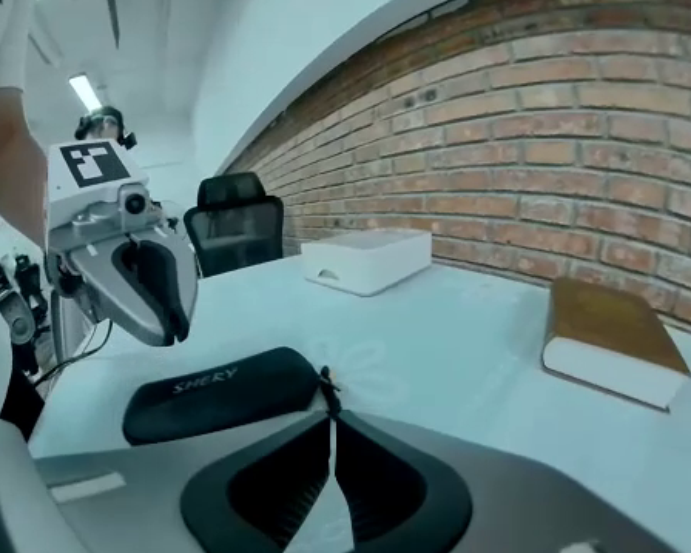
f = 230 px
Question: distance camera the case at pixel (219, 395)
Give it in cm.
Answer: 15.4 centimeters.

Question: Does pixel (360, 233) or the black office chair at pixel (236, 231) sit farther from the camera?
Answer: The black office chair at pixel (236, 231).

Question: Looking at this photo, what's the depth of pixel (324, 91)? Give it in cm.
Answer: 83.1 centimeters.

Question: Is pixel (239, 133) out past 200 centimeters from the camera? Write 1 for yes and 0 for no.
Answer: 0

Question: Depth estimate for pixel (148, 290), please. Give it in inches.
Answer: 6.2 inches.

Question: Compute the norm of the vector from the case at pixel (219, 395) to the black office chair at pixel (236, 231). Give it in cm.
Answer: 113.0 centimeters.

